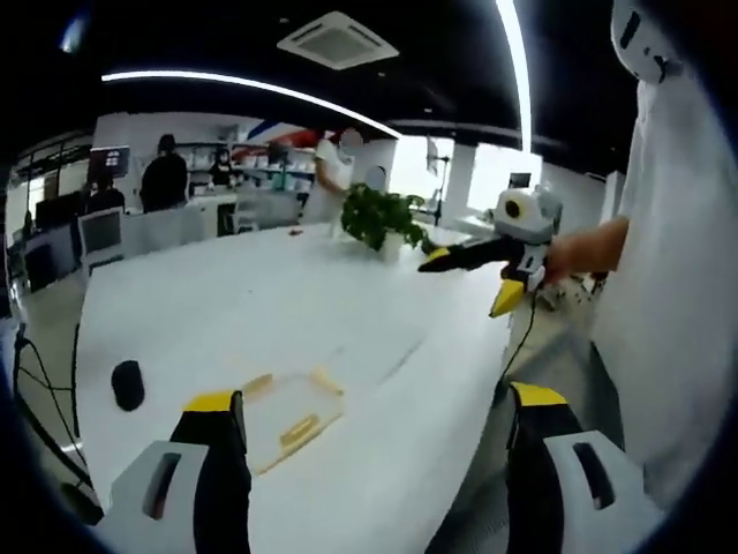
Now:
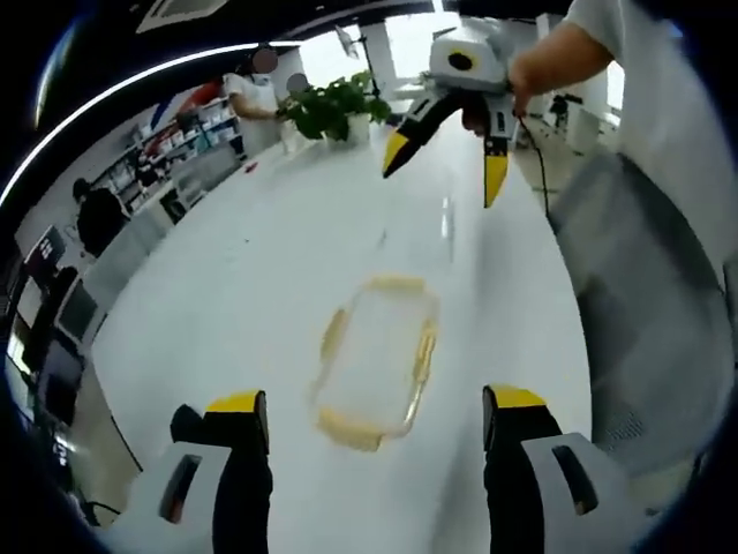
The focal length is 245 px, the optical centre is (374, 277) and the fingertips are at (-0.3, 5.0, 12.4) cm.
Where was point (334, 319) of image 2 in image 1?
[261, 378]
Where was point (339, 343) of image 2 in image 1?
[257, 398]
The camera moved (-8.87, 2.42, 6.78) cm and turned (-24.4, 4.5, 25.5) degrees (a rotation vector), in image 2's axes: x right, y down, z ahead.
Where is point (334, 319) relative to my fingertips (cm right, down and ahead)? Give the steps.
In image 1: (261, 378)
Lens distortion: too large to triangulate
Depth by eye: about 25.7 cm
Right of the camera = (x - centre x) * depth / focal length = (334 - 374) * 25.7 / 245 = -4.2 cm
Down from the camera = (y - centre y) * depth / focal length = (319 - 277) * 25.7 / 245 = 4.4 cm
Offset = (right, down, depth) - fingertips = (-4.2, 4.4, 25.7) - (-0.3, 5.0, 12.4) = (-3.9, -0.6, 13.3) cm
Between the fingers? no
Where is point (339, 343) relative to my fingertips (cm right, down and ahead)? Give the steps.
In image 1: (257, 398)
Lens distortion: too large to triangulate
Depth by eye: about 27.3 cm
Right of the camera: about -4.1 cm
Down from the camera: about 7.5 cm
Offset = (right, down, depth) - fingertips = (-4.1, 7.5, 27.3) - (-0.3, 5.0, 12.4) = (-3.8, 2.5, 14.9) cm
Between the fingers? no
